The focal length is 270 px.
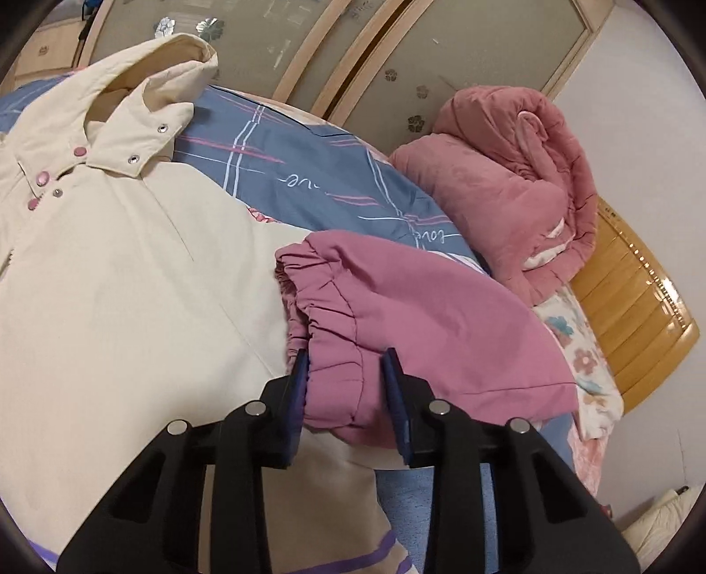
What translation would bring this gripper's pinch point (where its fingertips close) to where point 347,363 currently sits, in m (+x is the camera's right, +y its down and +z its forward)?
(-0.002, -0.004, -0.015)

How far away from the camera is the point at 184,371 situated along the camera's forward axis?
4.12 inches

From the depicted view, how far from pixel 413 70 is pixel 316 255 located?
38.82 inches

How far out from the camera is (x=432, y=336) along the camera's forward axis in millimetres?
130

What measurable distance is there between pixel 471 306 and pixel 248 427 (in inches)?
4.83

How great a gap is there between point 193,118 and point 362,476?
0.52m

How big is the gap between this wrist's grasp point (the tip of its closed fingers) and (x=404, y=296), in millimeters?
43

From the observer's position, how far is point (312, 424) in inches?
4.12

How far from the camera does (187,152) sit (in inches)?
10.46

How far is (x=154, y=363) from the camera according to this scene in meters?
0.10

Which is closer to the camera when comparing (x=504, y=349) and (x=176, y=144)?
(x=504, y=349)

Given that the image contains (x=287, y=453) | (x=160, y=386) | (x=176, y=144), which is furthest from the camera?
(x=176, y=144)

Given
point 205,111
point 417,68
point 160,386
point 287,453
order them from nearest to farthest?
point 287,453
point 160,386
point 205,111
point 417,68

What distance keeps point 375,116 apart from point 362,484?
1.05m

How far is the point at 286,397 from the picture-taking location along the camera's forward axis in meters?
0.09

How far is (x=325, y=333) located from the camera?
0.12 metres

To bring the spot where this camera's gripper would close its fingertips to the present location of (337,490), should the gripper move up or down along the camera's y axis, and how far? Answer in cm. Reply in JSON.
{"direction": "down", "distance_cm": 5.4}

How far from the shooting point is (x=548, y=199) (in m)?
0.51

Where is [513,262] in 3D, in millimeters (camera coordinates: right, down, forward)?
(338, -53, 486)

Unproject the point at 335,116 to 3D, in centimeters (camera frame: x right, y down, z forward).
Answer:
(-4.8, -60.3, 82.0)

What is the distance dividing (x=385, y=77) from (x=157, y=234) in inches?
37.44

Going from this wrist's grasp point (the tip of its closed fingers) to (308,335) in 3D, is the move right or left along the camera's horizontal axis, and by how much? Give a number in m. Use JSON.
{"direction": "left", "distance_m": 0.021}

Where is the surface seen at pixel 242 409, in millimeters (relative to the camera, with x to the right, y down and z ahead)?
(-34, 38, 75)

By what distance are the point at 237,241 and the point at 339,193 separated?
0.26 meters

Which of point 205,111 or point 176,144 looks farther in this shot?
point 205,111

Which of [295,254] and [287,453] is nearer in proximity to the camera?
[287,453]

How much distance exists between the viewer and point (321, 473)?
0.329 feet
